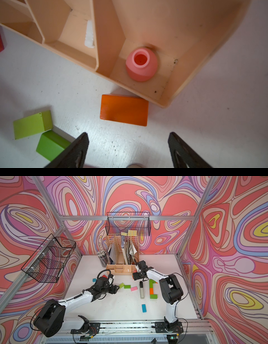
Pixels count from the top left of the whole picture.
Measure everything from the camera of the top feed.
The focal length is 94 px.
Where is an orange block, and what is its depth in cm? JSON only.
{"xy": [124, 109], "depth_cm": 11.8}
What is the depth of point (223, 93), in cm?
12.8
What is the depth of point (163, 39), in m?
0.100
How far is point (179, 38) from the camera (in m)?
0.089
